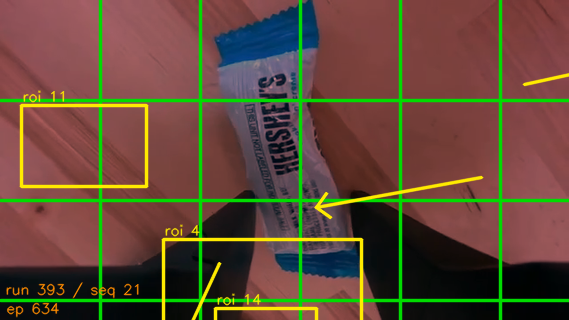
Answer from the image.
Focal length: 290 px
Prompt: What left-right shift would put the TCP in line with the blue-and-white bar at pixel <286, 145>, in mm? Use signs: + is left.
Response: +9

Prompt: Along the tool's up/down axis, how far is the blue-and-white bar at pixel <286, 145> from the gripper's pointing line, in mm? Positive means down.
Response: -28

